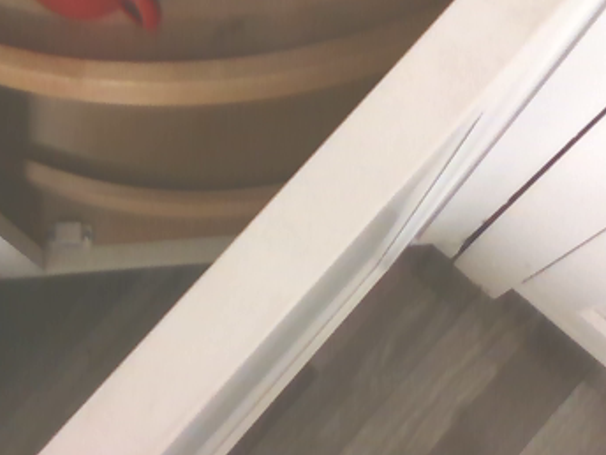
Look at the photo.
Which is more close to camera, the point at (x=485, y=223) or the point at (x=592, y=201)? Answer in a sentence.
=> The point at (x=592, y=201) is nearer.
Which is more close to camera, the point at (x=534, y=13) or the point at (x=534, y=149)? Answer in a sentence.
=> The point at (x=534, y=13) is nearer.
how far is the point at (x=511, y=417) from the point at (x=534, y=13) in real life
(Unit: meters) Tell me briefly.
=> Roughly 0.824 meters in a straight line.
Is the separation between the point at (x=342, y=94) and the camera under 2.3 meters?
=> Yes
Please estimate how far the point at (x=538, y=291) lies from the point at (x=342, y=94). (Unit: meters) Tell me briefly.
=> Somewhere around 0.243 meters.
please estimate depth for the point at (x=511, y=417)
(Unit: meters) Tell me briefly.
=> Approximately 1.030 meters.
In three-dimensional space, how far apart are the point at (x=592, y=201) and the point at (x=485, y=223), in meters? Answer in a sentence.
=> The distance is about 0.203 meters.
